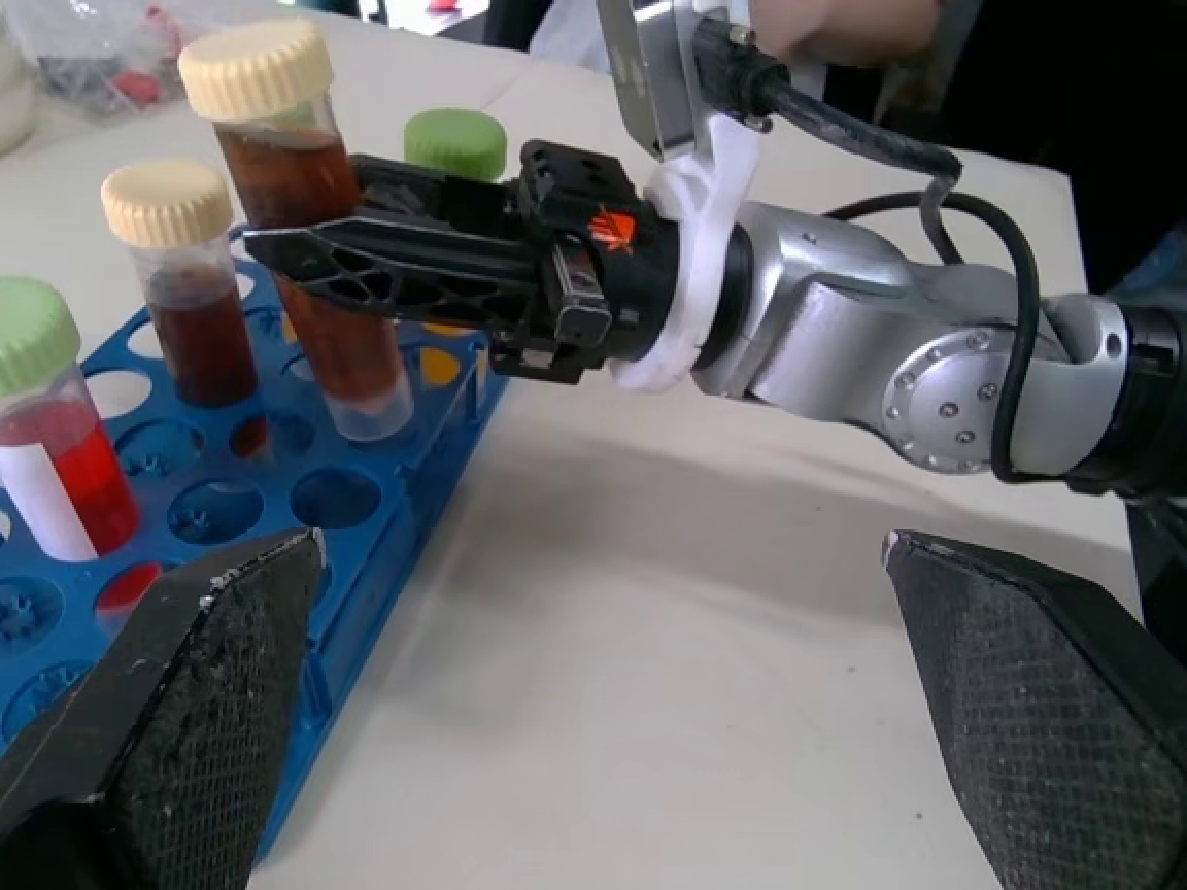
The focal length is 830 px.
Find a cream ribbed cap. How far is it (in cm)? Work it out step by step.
Position in the image: (246, 73)
Endpoints: (187, 90), (326, 52)
Apparent size = √((326 - 187)² + (90 - 52)²) = 144 px
True size ≈ 3.3 cm
Distance from the camera = focal length × true size / apparent size = 830 × 3.3 / 144 = 19.0 cm
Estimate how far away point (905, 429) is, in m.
0.242
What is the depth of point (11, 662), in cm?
20.9
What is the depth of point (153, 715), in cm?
6.1
